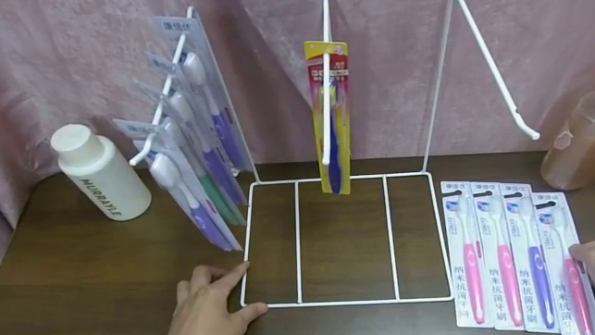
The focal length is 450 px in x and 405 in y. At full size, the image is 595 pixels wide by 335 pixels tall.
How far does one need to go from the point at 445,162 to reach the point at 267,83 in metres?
0.288

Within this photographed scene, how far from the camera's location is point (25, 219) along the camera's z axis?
0.675 meters

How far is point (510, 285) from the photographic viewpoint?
1.641 ft

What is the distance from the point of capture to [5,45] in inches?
20.42

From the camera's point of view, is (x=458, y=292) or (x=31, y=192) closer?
(x=458, y=292)

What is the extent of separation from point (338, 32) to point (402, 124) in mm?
176

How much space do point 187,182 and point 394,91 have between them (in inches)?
11.52

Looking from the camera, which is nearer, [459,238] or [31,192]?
[459,238]

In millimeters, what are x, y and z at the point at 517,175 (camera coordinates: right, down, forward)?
(306, 12, 617)

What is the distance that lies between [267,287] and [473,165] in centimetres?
35.1

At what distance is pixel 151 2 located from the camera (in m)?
0.464

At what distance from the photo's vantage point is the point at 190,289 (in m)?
0.497

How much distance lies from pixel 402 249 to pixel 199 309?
0.262 m

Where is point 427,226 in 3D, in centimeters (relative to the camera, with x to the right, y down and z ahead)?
(17.0, 8.5, 57.3)

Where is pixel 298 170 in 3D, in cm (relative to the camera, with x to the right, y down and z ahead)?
(0.2, 0.7, 67.1)

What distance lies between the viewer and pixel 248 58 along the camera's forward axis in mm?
519

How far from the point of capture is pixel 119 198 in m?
0.611

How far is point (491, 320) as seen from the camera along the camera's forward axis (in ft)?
1.573

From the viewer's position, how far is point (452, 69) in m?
0.527

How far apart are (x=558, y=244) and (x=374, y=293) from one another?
0.234m
